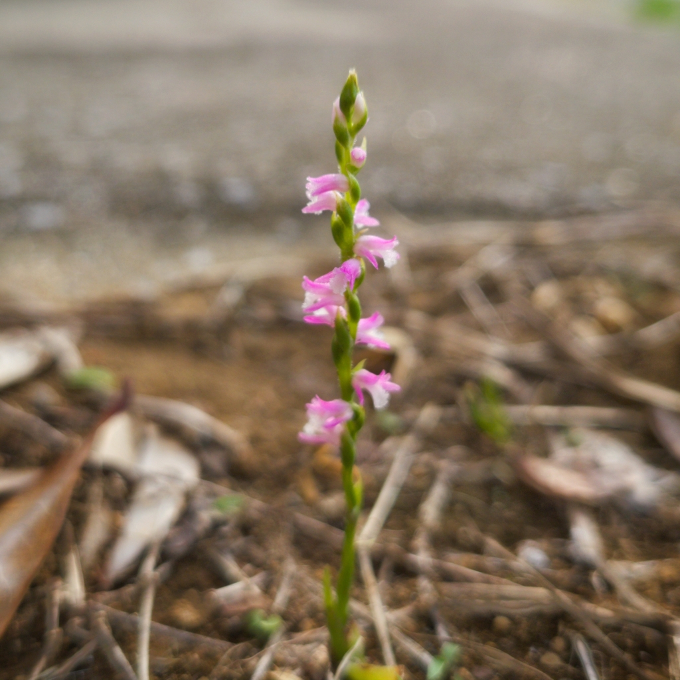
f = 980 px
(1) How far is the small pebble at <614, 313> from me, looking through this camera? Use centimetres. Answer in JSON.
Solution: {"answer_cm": 33.9}
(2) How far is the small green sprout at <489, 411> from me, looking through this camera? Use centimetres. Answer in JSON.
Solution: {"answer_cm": 28.6}
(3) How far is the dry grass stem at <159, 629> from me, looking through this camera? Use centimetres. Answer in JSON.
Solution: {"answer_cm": 21.9}
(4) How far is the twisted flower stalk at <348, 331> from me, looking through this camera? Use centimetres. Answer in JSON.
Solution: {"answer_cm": 19.5}
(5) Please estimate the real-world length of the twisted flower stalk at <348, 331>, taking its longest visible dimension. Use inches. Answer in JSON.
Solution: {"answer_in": 4.7}
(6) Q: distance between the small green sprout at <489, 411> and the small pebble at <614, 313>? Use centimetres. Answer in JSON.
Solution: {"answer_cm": 8.0}
